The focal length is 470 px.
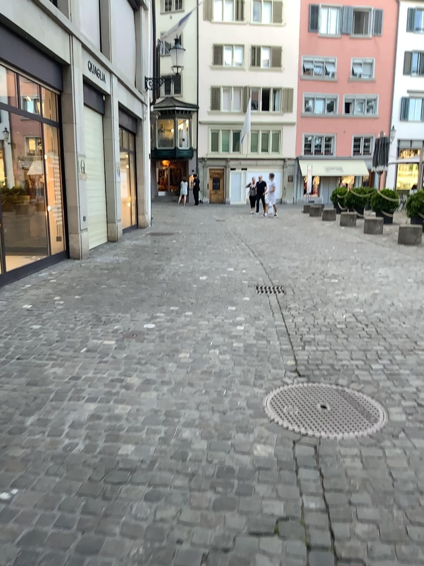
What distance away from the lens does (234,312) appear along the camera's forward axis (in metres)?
4.90

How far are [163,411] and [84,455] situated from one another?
0.59m

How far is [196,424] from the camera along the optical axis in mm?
2584

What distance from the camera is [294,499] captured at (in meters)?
1.97

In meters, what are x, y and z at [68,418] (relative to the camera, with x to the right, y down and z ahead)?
(-0.79, 0.78, 2.60)

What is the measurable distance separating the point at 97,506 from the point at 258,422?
1043 millimetres

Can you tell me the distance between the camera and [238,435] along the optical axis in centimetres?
248

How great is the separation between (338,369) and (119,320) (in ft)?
6.83

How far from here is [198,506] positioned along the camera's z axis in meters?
1.91

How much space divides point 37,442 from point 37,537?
0.69 meters

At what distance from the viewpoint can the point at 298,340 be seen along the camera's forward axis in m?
4.08

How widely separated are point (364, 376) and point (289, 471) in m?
1.34

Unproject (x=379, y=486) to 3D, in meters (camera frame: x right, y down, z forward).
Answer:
(0.74, 0.92, 2.06)

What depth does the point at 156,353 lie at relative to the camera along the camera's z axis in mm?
3668

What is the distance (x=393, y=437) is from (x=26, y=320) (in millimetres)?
3293

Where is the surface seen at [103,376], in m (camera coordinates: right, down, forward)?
(-0.73, 0.67, 3.20)

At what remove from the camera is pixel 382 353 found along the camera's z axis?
12.2 ft

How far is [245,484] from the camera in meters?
2.07
